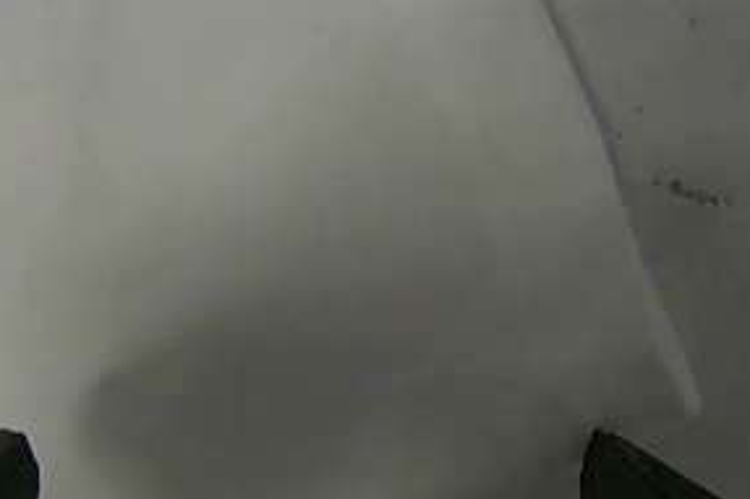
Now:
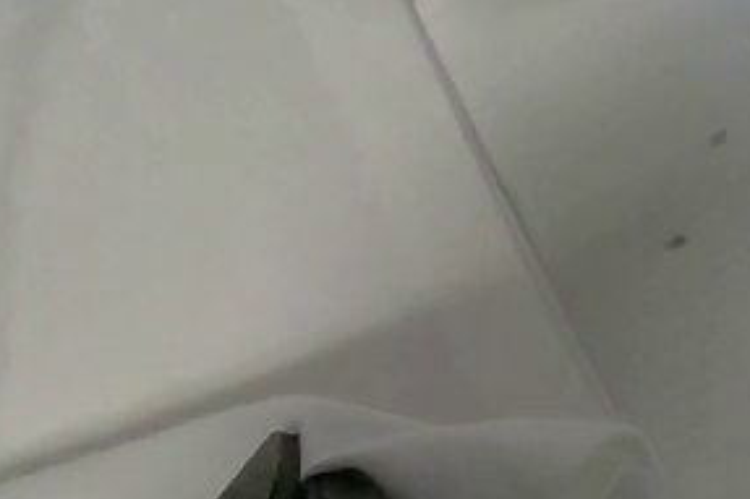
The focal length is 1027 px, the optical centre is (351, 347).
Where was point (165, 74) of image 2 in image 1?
out of view
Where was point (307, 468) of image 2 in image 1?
on the gripper
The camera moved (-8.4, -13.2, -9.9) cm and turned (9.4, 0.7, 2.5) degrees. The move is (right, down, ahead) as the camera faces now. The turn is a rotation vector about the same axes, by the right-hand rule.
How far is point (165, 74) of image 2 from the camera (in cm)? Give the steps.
In image 1: out of view, so can't triangulate
Depth ~ 20.6 cm
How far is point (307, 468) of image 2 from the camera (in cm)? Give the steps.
In image 1: it moves with the camera, so can't triangulate
Depth ~ 12.8 cm
